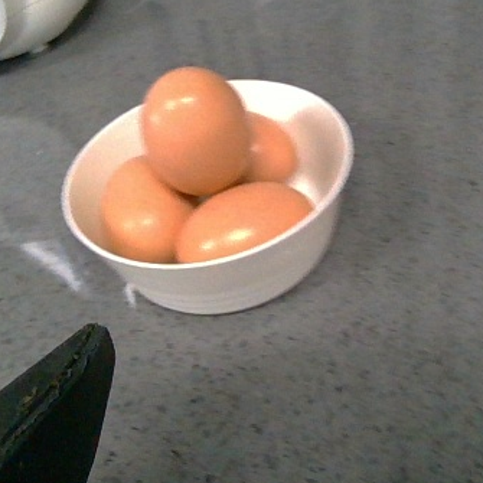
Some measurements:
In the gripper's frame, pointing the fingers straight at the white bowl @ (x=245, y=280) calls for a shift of 23 millimetres left and 53 millimetres down.
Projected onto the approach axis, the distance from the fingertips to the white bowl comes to 89 millimetres.
